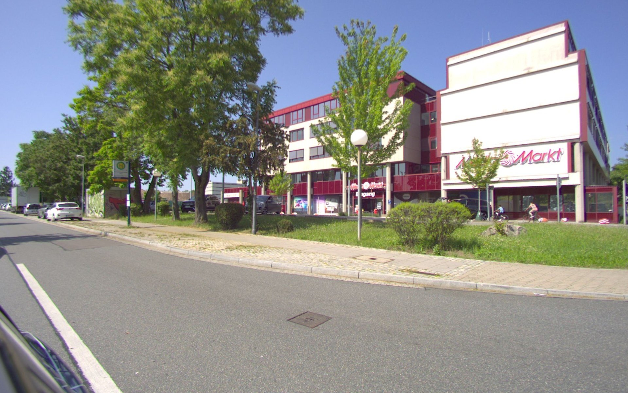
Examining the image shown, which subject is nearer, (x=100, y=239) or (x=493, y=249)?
(x=493, y=249)

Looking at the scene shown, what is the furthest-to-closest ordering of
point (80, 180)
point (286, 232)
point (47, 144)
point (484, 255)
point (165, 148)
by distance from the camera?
point (47, 144)
point (80, 180)
point (165, 148)
point (286, 232)
point (484, 255)

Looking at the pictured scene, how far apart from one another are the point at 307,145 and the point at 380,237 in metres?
44.5

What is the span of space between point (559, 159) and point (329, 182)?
29.7 metres

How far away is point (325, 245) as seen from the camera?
10.0m

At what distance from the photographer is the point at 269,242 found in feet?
36.2

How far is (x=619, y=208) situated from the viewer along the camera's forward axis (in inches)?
1108

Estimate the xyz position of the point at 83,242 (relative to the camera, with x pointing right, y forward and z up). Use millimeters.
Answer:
(-8286, 11998, -1696)

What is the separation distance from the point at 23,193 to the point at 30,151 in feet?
19.5

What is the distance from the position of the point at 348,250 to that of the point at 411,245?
1.80m

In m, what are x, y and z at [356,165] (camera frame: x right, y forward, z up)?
(1.73, 11.99, 1.05)

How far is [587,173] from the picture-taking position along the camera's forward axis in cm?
3526

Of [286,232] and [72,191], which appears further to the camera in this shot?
[72,191]

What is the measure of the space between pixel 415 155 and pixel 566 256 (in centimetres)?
3817

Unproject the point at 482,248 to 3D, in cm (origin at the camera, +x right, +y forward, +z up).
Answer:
(454, 853, -135)

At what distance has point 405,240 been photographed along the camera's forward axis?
9869 millimetres

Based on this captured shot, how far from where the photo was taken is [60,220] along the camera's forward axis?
24985mm

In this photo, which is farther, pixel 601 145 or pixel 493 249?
pixel 601 145

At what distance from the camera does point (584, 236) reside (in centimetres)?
960

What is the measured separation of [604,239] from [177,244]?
40.7ft

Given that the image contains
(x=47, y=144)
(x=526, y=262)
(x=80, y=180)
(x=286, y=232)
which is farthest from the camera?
(x=47, y=144)

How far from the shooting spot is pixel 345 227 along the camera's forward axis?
45.1ft

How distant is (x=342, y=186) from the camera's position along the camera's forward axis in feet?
161
